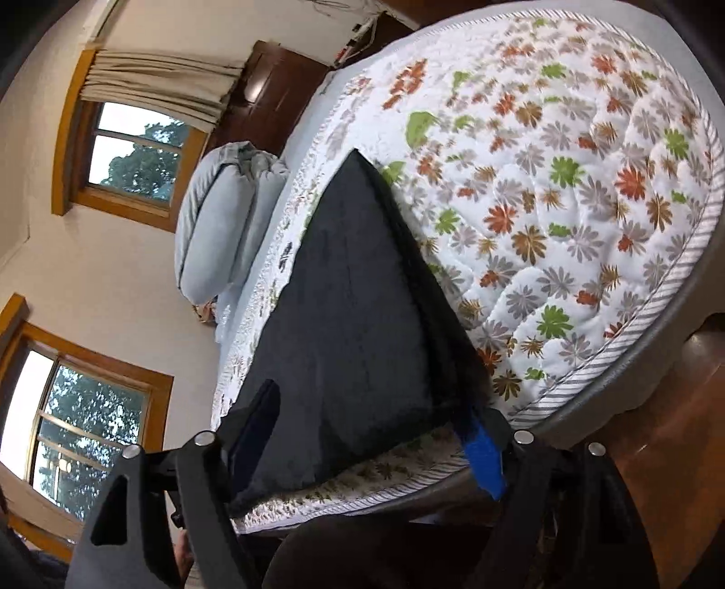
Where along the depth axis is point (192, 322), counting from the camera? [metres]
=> Approx. 2.177 m
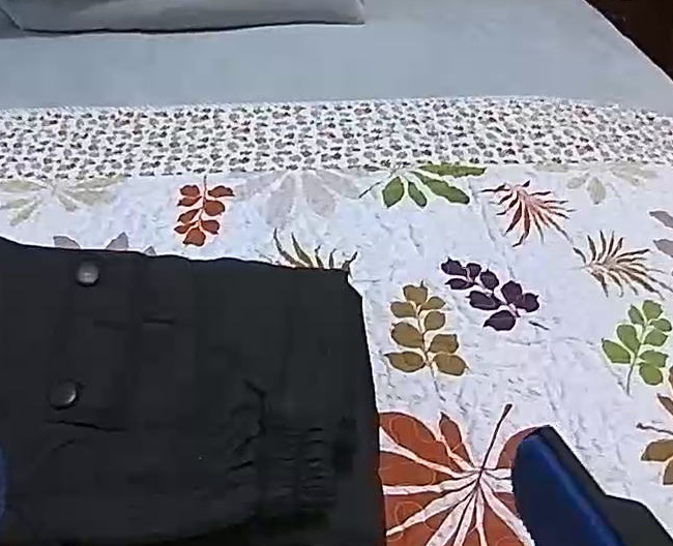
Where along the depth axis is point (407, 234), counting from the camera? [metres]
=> Approx. 0.568 m
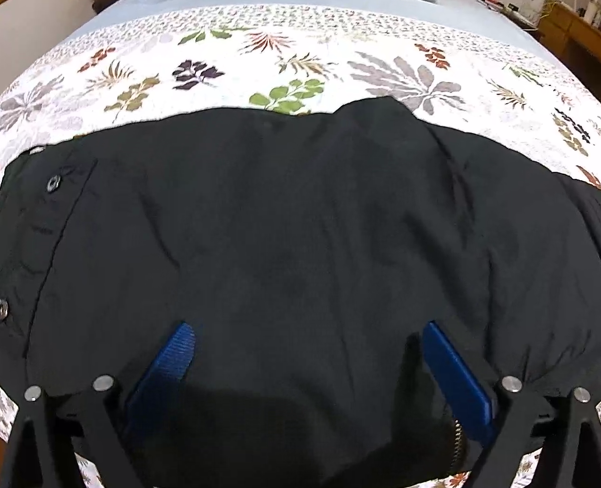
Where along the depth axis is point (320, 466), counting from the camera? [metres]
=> Approx. 0.087 m
